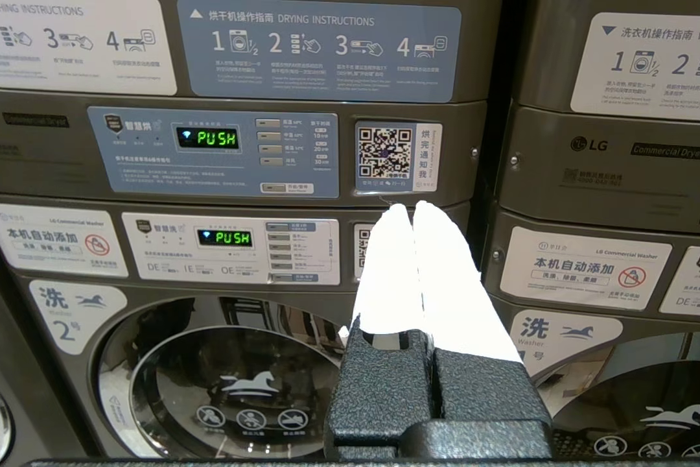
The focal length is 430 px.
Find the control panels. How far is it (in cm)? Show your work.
Pixel: (213, 152)
Endpoints: (99, 149), (338, 156)
Span in pixels = sqrt((338 - 99)**2 + (156 - 149)**2) = 239 px
Physical span ~ 27.7 cm
Depth = focal length * physical span / span in pixels = 430 * 27.7 / 239 = 49.8 cm
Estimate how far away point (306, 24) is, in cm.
42.9
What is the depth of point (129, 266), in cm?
58.5
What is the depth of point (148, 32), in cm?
43.1
